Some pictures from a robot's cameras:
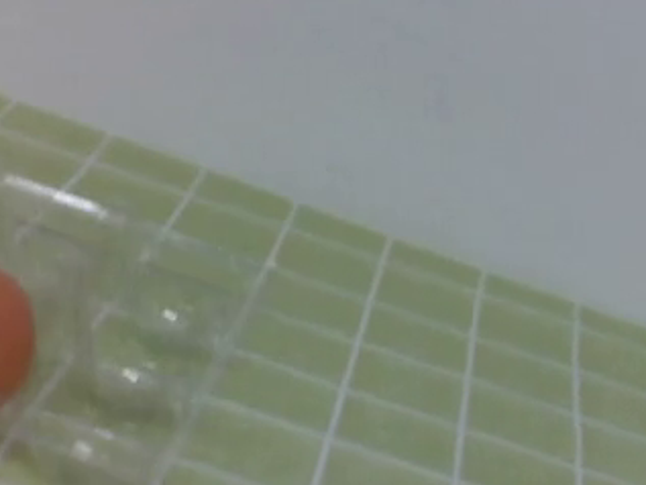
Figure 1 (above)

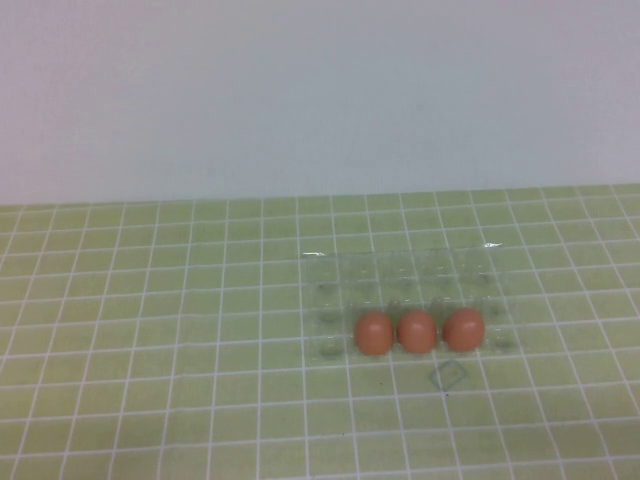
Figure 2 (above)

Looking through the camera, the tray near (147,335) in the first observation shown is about 0.45m away.
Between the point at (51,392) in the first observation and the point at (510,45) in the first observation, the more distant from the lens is the point at (510,45) in the first observation.
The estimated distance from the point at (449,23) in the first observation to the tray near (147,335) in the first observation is 0.21m.
